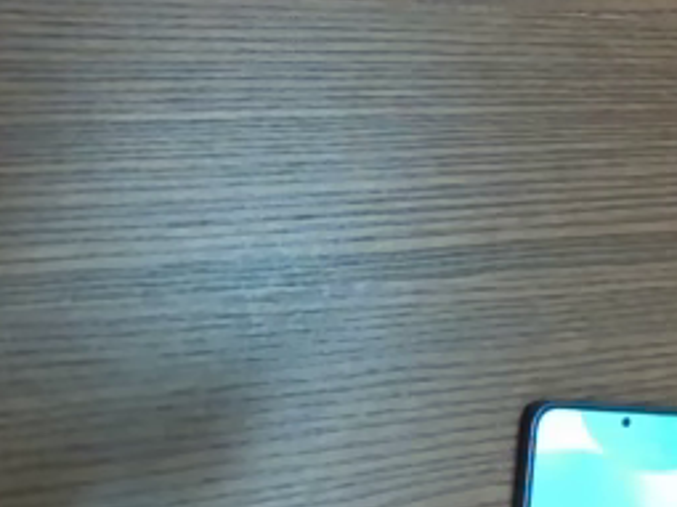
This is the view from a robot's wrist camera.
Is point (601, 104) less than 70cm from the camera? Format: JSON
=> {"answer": true}
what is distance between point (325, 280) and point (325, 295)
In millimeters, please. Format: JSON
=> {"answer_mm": 5}
